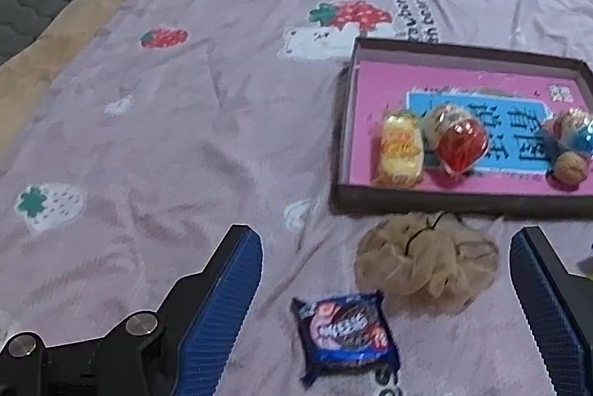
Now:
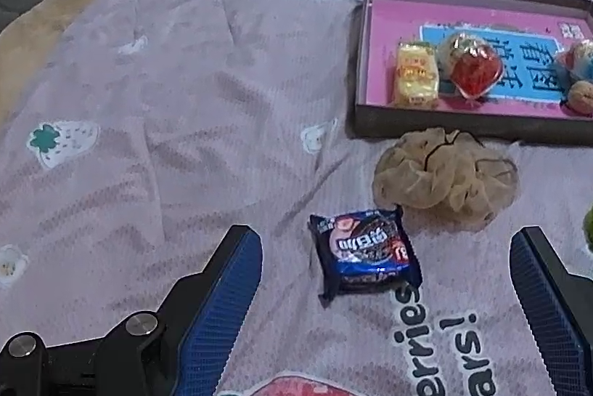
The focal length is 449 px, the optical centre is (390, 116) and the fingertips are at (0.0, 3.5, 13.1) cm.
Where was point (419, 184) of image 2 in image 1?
[399, 270]
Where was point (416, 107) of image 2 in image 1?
[400, 186]
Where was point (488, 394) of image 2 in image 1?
out of view
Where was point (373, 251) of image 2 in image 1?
[353, 338]
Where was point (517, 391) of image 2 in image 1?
out of view
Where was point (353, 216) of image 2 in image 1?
[334, 302]
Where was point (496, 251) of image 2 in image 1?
[475, 333]
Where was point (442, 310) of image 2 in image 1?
[419, 393]
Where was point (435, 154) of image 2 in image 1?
[416, 239]
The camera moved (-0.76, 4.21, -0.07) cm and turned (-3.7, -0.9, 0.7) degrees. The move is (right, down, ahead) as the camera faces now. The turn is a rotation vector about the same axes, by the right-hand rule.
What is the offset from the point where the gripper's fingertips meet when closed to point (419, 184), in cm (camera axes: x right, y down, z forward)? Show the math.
Match in image 1: (399, 270)
Lens distortion: too large to triangulate
Estimated depth ≈ 31.3 cm
Right of the camera = (x − centre x) × depth ÷ focal length = (419 − 390) × 31.3 ÷ 449 = 2.0 cm
Down from the camera = (y − centre y) × depth ÷ focal length = (184 − 116) × 31.3 ÷ 449 = 4.7 cm
Offset = (right, down, depth) − fingertips = (2.0, 4.7, 31.3) − (0.0, 3.5, 13.1) = (2.0, 1.2, 18.2) cm
Would closing now pinch that exact spot? no
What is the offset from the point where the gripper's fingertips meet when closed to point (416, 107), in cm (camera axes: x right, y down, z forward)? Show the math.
Match in image 1: (400, 186)
Lens distortion: small
With the camera's turn undone = (400, 186) rotated by (3.7, 0.9, -0.7) degrees = (408, 156)
Parallax in y = 156 − 107 = 49 px
Pixels from centre = 156 − 116 = 40 px
Depth = (focal length × move down − pixels from centre × move ahead) ÷ parallax = (449 × 4.21 − 40 × (-0.07)) ÷ 49 = (1890.29 − (-2.8)) ÷ 49 = 1893.09 ÷ 49 = 38.6 cm
Right of the camera = (x − centre x) × depth ÷ focal length = (416 − 390) × 38.6 ÷ 449 = 2.2 cm
Down from the camera = (y − centre y) × depth ÷ focal length = (107 − 116) × 38.6 ÷ 449 = -0.8 cm
Offset = (right, down, depth) − fingertips = (2.2, -0.8, 38.6) − (0.0, 3.5, 13.1) = (2.2, -4.3, 25.5) cm
Would closing now pinch that exact spot? no
